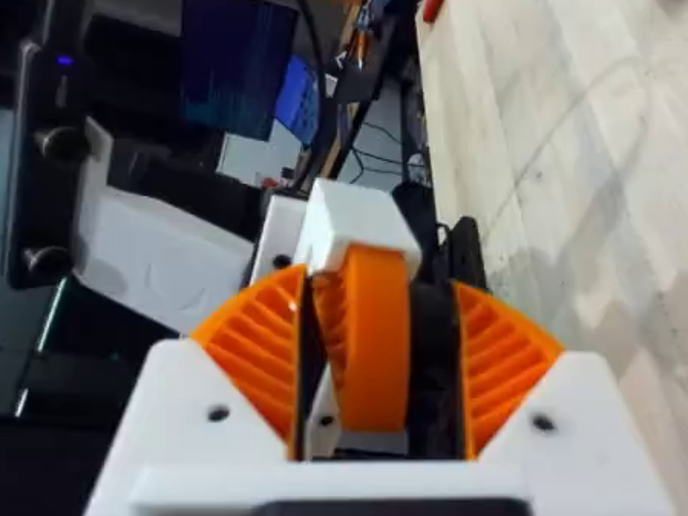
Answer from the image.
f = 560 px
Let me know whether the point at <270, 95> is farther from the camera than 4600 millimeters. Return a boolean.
false
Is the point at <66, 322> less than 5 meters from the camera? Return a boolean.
true
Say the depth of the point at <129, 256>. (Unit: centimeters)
28.2 centimeters
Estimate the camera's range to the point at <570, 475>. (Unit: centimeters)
10.8 centimeters
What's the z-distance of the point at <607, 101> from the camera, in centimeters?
34.2 centimeters
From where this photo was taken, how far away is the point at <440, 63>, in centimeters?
66.0 centimeters
